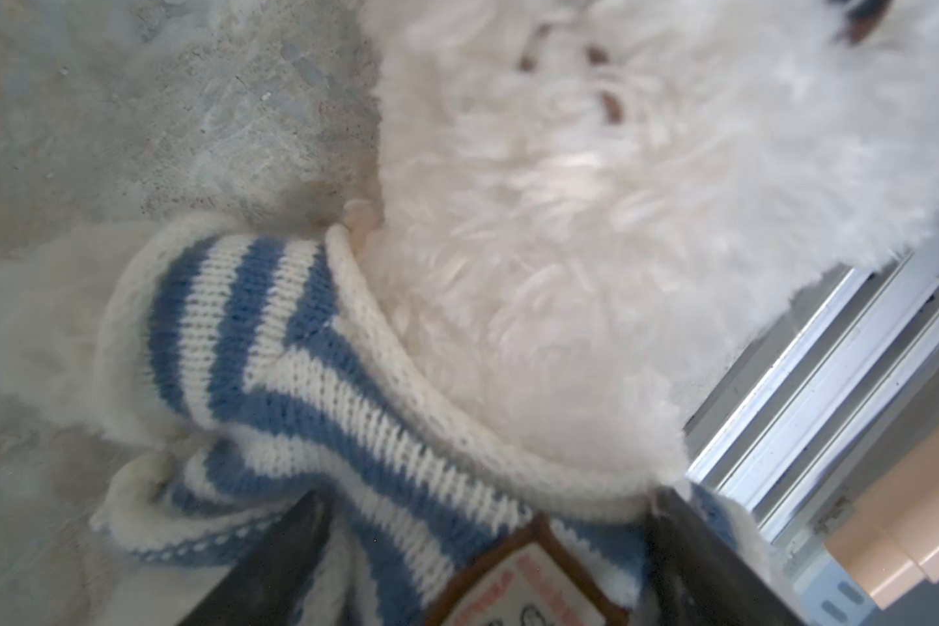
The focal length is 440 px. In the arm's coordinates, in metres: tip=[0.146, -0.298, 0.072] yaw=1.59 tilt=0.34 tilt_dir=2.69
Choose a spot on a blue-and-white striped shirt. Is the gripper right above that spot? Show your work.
Blue-and-white striped shirt: at (302, 372)
Where the gripper would land: (453, 375)
Gap right in the picture: about -0.034 m
Gap up in the picture: about 0.033 m
Picture right, in the arm's axes = (cos(yaw), sin(yaw)) = (cos(1.59), sin(1.59)) = (-0.019, 1.000)
Picture up, in the arm's axes = (-sin(yaw), cos(yaw)) = (-1.000, -0.019)
Move = gap right * picture right + gap up * picture up = -0.034 * (-0.019, 1.000) + 0.033 * (-1.000, -0.019) = (-0.032, -0.035) m
Target = tip + move = (0.146, -0.298) + (-0.032, -0.035) = (0.114, -0.333) m
Distance to move = sqrt((-0.032)^2 + (-0.035)^2) = 0.047 m
Lined up (within 0.02 m)? 0.047 >= 0.02, so no
